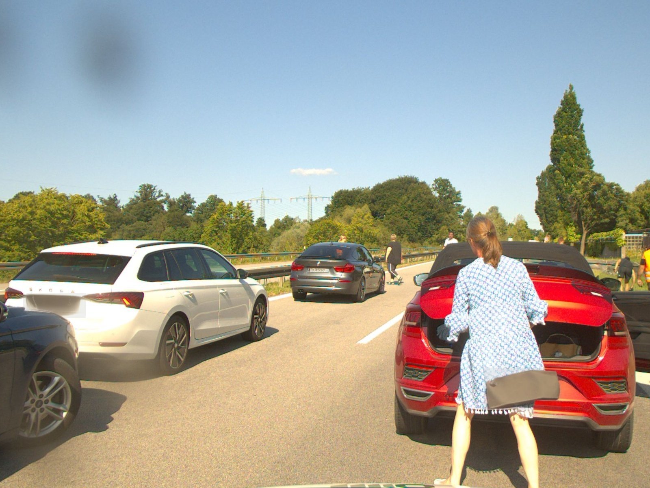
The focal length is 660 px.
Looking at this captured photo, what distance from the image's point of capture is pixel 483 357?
12.8ft

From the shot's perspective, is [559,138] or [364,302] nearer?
[364,302]

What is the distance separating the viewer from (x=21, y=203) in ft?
143

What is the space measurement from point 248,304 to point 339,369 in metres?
2.22

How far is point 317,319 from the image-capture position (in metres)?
12.8

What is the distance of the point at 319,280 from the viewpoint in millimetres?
16181

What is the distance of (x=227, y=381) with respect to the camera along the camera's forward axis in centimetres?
725

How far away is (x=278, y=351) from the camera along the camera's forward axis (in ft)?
29.9

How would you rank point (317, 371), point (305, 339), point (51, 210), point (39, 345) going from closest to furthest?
point (39, 345), point (317, 371), point (305, 339), point (51, 210)

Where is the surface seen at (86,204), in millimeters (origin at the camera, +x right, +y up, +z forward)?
(-15986, 2506, 44640)

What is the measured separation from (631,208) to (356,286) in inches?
1439

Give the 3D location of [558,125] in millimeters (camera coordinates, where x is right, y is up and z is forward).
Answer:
(21359, 10306, 59147)

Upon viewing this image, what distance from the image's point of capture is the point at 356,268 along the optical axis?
53.2 ft

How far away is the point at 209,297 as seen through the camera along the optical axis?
824 cm

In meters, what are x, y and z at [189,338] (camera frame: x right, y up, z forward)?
(-1.59, -1.06, 7.75)

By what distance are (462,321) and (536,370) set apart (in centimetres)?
51

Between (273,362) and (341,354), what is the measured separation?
42.4 inches

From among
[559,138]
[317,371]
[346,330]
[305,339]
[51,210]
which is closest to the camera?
[317,371]

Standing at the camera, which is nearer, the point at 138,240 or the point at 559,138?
the point at 138,240

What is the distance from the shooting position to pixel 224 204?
243ft

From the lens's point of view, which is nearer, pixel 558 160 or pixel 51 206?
pixel 51 206

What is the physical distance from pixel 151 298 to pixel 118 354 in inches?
26.2

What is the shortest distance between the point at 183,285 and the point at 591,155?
57712 mm
